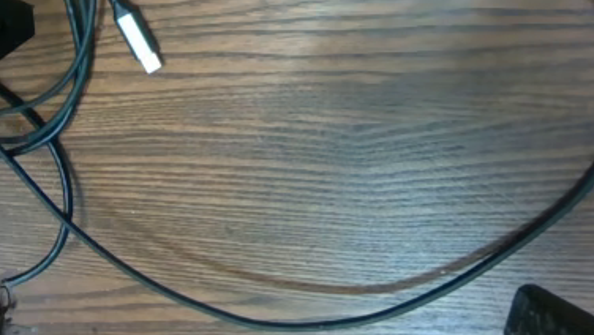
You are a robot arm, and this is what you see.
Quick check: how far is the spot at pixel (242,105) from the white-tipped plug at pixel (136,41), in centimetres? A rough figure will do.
Approximately 6 cm
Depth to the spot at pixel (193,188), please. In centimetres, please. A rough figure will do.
Approximately 25 cm
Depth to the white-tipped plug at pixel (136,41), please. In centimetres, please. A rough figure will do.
Approximately 23 cm
